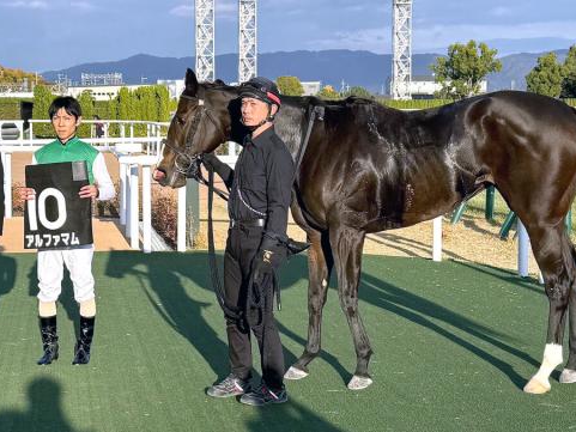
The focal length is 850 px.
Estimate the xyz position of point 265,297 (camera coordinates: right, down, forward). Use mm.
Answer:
(-113, 405, 4221)

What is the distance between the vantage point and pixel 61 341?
5.54 m

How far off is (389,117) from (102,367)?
2.22 m

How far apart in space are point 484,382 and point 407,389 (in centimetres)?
47

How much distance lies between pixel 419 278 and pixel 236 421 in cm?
418

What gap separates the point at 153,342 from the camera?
217 inches

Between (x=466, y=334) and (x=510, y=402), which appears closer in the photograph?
(x=510, y=402)

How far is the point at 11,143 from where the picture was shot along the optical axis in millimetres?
14758

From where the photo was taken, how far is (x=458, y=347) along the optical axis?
546 centimetres

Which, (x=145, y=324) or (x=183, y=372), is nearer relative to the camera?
(x=183, y=372)

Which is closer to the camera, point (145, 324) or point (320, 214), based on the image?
point (320, 214)

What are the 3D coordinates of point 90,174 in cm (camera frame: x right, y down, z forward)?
(-117, -25, 499)

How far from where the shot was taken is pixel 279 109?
4739mm

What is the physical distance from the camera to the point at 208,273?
8067 mm

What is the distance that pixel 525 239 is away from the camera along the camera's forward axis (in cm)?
763

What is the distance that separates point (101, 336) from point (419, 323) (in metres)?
2.25

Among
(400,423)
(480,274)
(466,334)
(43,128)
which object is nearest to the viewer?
(400,423)

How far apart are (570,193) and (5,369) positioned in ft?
11.0

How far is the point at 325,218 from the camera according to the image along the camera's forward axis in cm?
470

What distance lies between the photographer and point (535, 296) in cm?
714

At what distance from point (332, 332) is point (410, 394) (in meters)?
1.44

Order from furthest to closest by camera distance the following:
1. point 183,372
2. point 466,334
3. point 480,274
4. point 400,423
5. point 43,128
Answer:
point 43,128 → point 480,274 → point 466,334 → point 183,372 → point 400,423

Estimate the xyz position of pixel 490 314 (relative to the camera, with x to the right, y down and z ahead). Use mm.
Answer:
(1531, 743, 6471)
